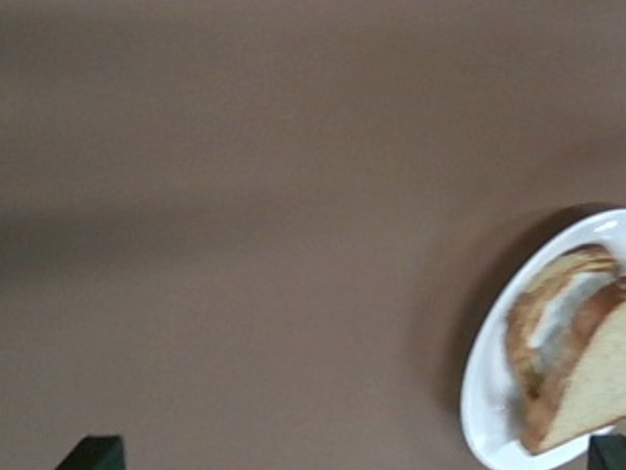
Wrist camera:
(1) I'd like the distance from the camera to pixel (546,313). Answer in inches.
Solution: 21.2
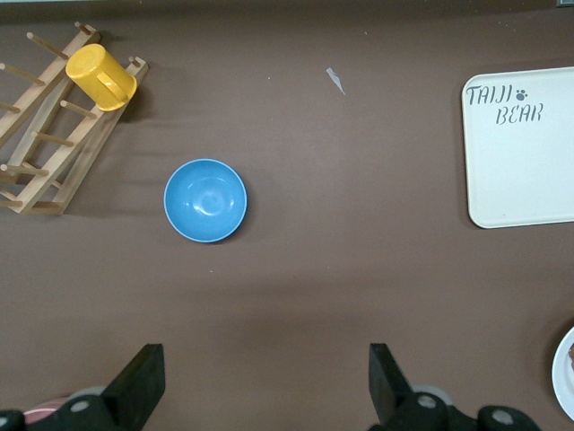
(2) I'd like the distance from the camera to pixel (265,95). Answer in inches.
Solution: 23.7
